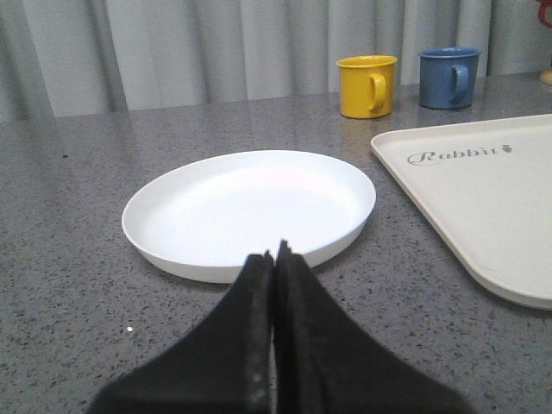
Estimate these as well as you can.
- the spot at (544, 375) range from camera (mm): 177
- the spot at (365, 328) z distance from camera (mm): 211
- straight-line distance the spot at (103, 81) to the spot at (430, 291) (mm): 617
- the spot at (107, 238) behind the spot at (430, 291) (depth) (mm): 85
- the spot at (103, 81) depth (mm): 679
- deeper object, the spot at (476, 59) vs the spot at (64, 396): spot at (476, 59)
